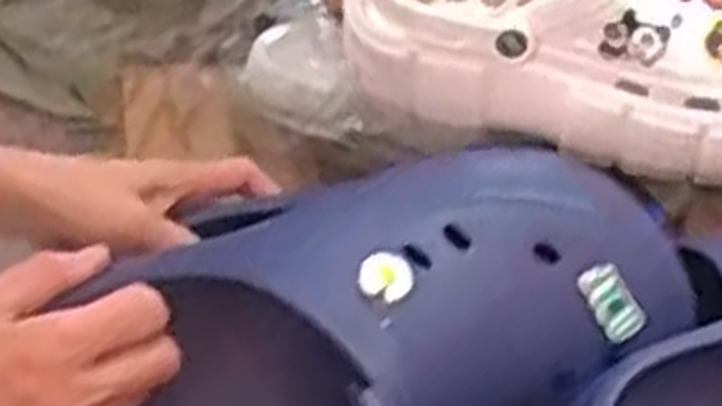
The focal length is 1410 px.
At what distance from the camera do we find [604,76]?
687mm

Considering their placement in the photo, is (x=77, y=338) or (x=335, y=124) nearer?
(x=77, y=338)

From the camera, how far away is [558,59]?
68.8cm

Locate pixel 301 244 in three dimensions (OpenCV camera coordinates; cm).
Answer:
(-2.4, 1.7, 56.6)

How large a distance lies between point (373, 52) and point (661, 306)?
20.9 cm

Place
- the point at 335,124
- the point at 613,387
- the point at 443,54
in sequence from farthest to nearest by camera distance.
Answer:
the point at 335,124
the point at 443,54
the point at 613,387

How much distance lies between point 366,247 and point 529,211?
0.237 ft

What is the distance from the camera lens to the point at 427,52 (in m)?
0.695

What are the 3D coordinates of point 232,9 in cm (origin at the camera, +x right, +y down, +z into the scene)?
(-8.8, -13.2, 96.3)

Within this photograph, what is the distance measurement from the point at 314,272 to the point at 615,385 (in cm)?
12.2

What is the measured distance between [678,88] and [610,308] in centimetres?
14.9

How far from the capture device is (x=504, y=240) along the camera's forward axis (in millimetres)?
583

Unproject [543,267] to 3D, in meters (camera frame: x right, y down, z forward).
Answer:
(0.075, 0.026, 0.579)

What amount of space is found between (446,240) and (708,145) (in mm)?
183

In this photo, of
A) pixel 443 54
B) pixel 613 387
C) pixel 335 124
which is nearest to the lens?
pixel 613 387

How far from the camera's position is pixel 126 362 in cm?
54.8

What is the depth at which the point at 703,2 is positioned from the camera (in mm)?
676

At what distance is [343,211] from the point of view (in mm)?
583

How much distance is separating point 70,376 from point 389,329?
0.124 metres

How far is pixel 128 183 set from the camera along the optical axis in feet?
2.226

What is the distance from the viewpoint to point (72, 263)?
57.7 cm

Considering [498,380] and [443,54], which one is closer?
[498,380]

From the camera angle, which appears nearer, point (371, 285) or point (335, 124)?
point (371, 285)
